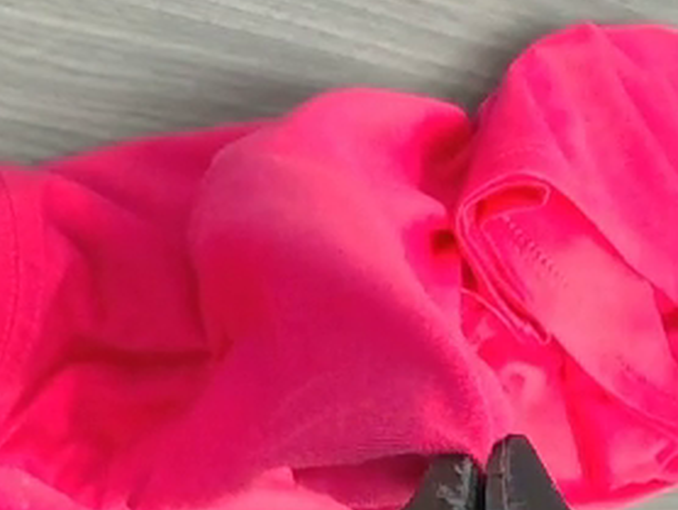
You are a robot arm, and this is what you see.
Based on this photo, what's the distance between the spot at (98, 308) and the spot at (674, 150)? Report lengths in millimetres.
236
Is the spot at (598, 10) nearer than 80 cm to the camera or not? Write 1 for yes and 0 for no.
1
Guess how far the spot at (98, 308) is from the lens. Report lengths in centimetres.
28.5
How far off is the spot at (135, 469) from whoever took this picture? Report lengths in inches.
11.2
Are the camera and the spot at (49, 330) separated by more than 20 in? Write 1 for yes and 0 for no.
0
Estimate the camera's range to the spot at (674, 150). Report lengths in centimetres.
38.5
